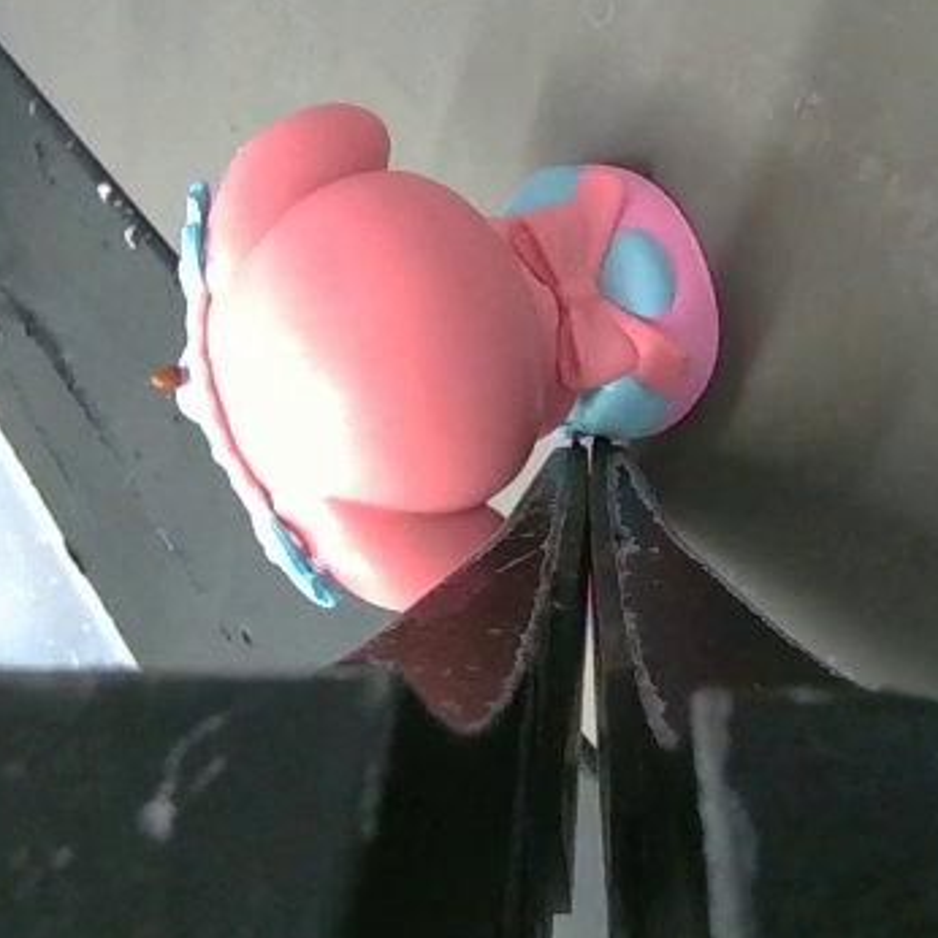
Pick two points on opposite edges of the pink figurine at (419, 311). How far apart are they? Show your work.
Physical size ≈ 5.8 cm
Edge pixels: (215, 451), (625, 171)
Size in the image = √((625 - 215)² + (451 - 171)²) = 496 px
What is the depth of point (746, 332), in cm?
13.1
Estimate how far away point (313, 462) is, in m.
0.106
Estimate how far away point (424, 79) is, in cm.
16.6
